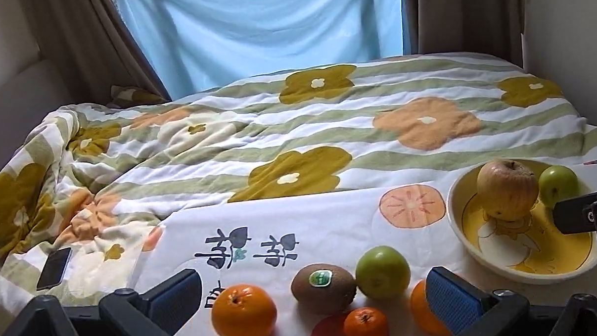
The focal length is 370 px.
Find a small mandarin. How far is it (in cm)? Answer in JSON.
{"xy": [365, 327], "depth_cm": 29.8}
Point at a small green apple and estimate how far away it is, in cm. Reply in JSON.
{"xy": [556, 185], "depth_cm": 35.8}
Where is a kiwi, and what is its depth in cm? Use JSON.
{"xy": [324, 287], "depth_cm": 33.0}
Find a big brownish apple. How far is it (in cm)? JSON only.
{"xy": [506, 186], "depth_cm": 35.1}
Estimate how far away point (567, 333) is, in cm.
6.9
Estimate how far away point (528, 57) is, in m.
1.32
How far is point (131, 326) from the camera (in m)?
0.08
